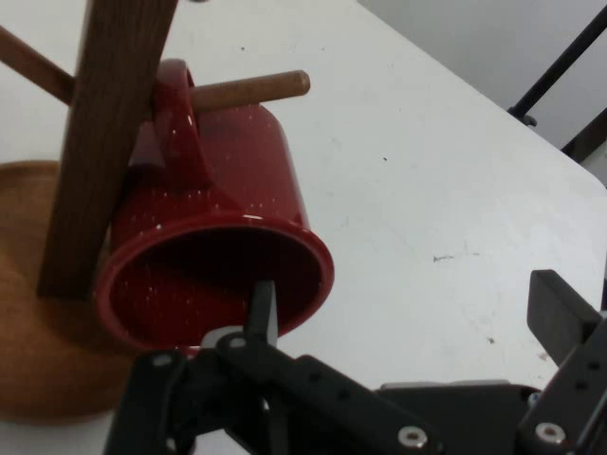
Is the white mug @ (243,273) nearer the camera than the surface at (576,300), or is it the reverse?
I can't see the white mug here.
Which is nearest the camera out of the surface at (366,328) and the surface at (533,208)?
The surface at (366,328) is closer.
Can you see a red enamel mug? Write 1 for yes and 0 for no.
1
